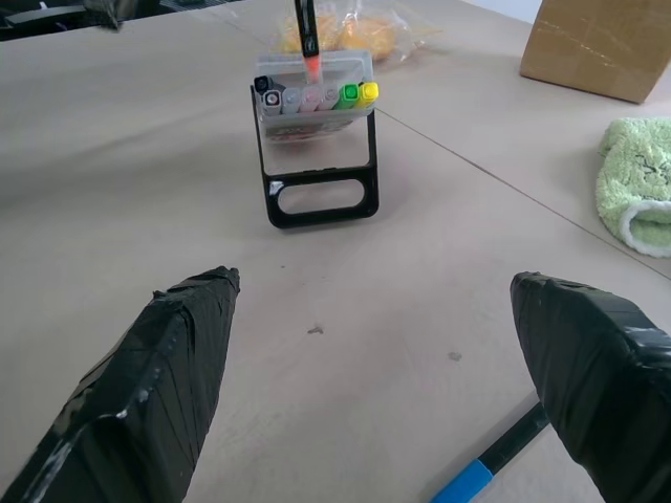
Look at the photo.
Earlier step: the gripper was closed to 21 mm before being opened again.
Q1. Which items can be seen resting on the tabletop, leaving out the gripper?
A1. Markers in a case, a blue and black pen-like object, a fuzzy green cloth-like item, a cardboard box and a clear plastic bag.

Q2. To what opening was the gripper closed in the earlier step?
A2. It was closed to 21 mm.

Q3. Let me know the depth of the spot at pixel column 458, row 189.
A3. Relative to the camera, the spot at pixel column 458, row 189 sits at a depth of 11.8 inches.

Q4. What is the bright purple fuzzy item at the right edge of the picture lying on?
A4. The fuzzy item at the right edge is pale green, not bright purple, and it is lying on the tabletop.

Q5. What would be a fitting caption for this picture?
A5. A black-wrapped gripper reaches over a pale table toward an open case of colourful markers.

Q6. I want to know how far the highlighters at column 353, row 94 is from the camera.
A6. The distance from the camera to the highlighters at column 353, row 94 is 9.4 inches.

Q7. What distance is the pen holder at column 315, row 121 from the camera at?
A7. The pen holder at column 315, row 121 has a depth from the camera of 9.9 inches.

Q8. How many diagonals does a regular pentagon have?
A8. A regular pentagon has five diagonals.

Q9. What is the direct line distance between the spot at pixel column 518, row 166 and the highlighters at column 353, row 94?
A9. Going straight from the spot at pixel column 518, row 166 to the highlighters at column 353, row 94 covers 6.3 inches.

